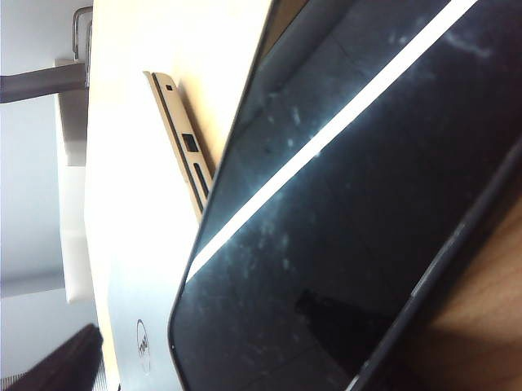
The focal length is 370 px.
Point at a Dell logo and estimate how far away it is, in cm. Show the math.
Pixel: (142, 340)
Opposite edges: (140, 319), (146, 373)
Span in pixels = √((146 − 140)² + (373 − 319)²) = 54 px
Actual span ≈ 3.6 cm
Distance = focal length × actual span ÷ span in pixels = 370 × 3.6 ÷ 54 = 24.7 cm
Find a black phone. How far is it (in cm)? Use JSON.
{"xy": [372, 155], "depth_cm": 8.4}
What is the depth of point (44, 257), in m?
3.292
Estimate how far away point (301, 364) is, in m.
0.098
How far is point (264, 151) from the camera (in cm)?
10.9
